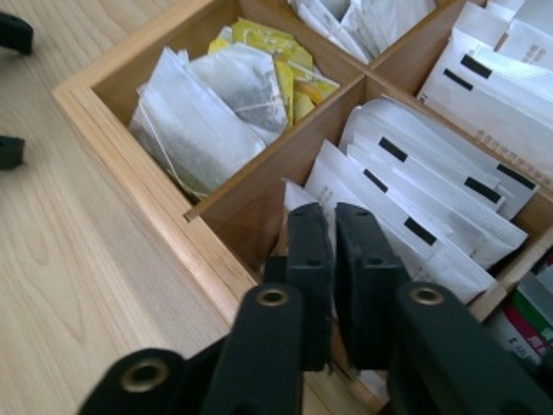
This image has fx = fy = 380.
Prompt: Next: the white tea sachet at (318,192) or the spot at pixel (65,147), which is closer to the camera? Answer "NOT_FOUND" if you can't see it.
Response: white tea sachet at (318,192)

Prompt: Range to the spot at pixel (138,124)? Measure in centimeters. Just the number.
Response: 14.3

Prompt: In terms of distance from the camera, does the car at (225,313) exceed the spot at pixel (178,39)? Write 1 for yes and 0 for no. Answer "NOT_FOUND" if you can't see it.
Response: NOT_FOUND

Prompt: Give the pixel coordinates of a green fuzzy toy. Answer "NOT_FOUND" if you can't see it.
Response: NOT_FOUND

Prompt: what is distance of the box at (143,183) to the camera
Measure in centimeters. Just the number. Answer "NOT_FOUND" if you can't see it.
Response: 11.6

